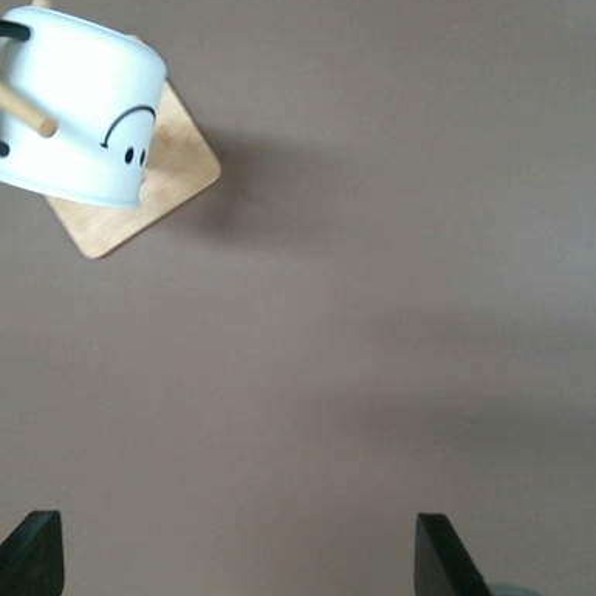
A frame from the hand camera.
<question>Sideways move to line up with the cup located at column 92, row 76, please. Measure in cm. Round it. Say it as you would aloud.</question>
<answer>Eight centimetres to the left.</answer>
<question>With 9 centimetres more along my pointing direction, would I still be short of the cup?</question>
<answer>Yes.</answer>
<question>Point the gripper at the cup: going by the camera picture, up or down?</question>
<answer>Up.</answer>
